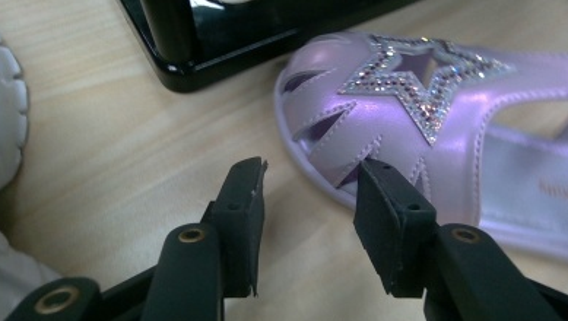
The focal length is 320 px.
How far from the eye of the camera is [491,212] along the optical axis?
11.4cm

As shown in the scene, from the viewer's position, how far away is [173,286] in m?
0.056

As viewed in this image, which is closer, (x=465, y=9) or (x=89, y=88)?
(x=89, y=88)

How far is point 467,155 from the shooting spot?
3.70 inches

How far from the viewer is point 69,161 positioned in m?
0.125

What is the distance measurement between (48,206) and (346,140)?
0.367ft

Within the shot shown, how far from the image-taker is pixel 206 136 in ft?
0.447

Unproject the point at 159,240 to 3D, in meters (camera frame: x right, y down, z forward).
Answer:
(-0.047, 0.030, 0.118)

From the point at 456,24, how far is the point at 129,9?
0.176 metres

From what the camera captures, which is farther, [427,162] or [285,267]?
[285,267]

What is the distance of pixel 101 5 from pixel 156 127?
78 millimetres

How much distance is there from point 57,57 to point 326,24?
0.416ft

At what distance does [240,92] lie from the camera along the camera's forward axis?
0.483ft

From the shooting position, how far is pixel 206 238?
6.9 cm

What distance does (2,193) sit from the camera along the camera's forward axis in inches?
4.60

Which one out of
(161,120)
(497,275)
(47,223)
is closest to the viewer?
(497,275)

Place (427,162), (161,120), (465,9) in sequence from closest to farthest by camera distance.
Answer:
(427,162), (161,120), (465,9)

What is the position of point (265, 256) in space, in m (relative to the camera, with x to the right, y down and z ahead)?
(-0.007, 0.036, 0.120)

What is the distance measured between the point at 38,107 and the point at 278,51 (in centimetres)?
10.8

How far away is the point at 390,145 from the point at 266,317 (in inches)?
2.87

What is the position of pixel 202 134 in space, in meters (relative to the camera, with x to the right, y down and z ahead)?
(-0.035, -0.011, 0.136)

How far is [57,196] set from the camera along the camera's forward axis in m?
0.119
